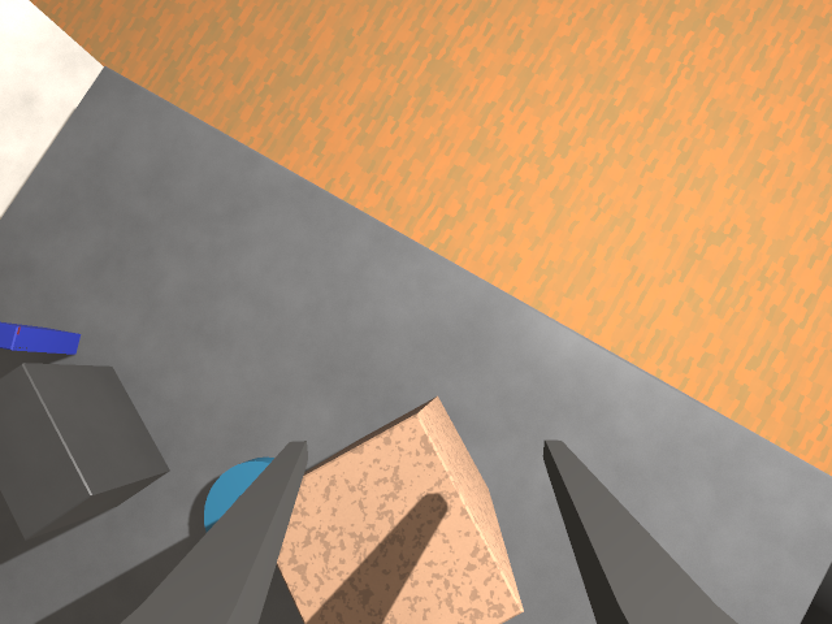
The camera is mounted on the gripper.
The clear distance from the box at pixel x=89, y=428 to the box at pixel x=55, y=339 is 2.4 centimetres.
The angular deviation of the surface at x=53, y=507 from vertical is 90°.
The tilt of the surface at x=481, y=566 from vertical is 90°.
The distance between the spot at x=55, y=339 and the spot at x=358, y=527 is 31.3 centimetres.
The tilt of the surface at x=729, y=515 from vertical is 90°.
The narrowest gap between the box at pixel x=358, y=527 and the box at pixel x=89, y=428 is 13.8 centimetres.
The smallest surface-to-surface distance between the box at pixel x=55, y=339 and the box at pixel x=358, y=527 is 22.5 centimetres.
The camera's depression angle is 81°.
